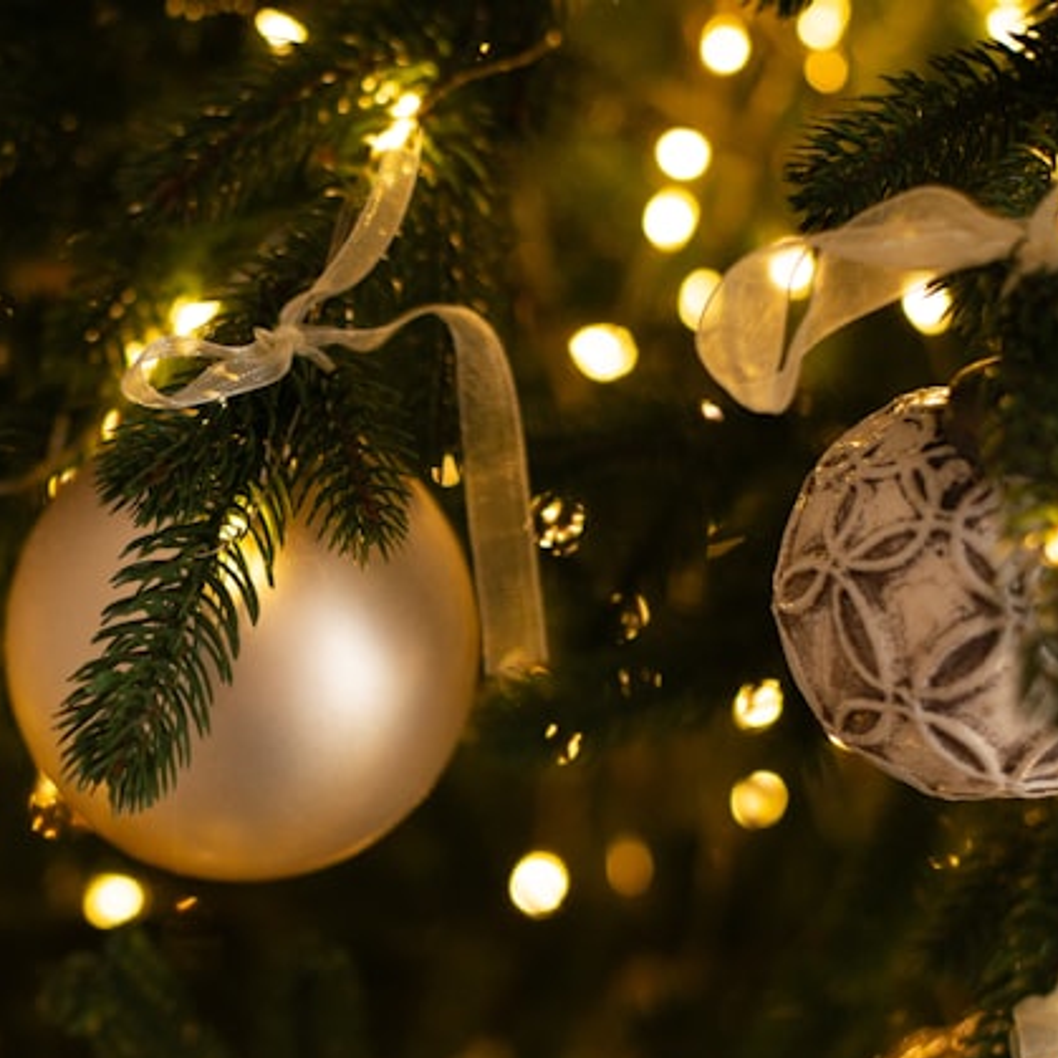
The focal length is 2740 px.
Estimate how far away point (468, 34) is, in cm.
48.6
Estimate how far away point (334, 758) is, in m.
0.462
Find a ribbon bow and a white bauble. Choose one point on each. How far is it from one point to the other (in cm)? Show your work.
Ribbon bow: at (473, 402), depth ≈ 46.4 cm
White bauble: at (286, 695), depth ≈ 45.7 cm
Difference in the image plane ≈ 5.9 cm
Depth difference = 46.4 − 45.7 = 0.7 cm
Distance = √(difference in the image plane² + depth difference²) = √(5.9² + 0.7²) = 5.9 cm
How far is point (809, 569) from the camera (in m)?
0.425
